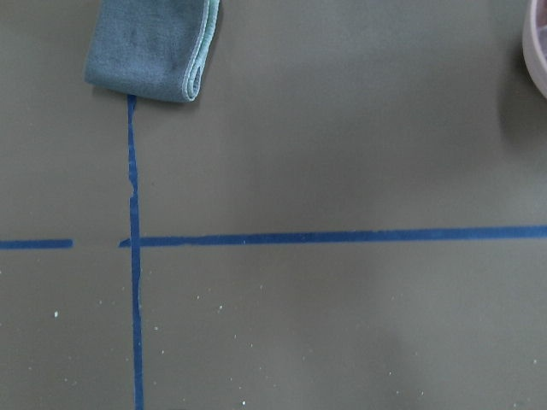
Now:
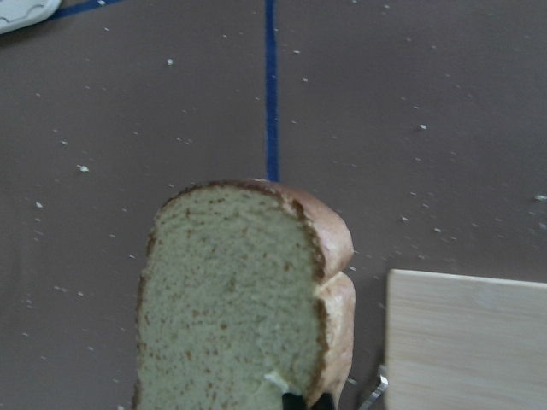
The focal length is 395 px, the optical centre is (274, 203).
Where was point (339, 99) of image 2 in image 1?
[187, 372]
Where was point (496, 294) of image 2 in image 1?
out of view
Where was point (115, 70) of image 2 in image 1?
[11, 310]
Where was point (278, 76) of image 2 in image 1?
[142, 345]
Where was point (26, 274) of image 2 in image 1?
out of view
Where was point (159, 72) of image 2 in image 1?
[48, 320]
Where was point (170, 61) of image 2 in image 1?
[56, 313]
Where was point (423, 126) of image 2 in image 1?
[244, 405]
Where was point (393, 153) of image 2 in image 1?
out of view
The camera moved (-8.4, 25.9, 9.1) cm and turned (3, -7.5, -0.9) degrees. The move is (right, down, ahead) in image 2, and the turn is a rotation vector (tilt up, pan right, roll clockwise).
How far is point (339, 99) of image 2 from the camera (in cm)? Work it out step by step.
Match in image 1: (187, 372)
Lens distortion: small
Corrected for the turn = (187, 372) rotated by (-3, 7.5, 0.9) degrees = (236, 392)
Parallax in y = 392 - 99 = 293 px
Pixels from centre = 392 - 203 = 189 px
Depth = (focal length × move down - pixels from centre × move ahead) / parallax = (395 × 25.9 - 189 × 9.1) / 293 = (10230.5 - 1719.9) / 293 = 8510.6 / 293 = 29.0 cm
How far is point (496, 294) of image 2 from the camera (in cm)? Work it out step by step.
Match in image 1: out of view, so can't triangulate
Depth by eye ≈ 22.8 cm
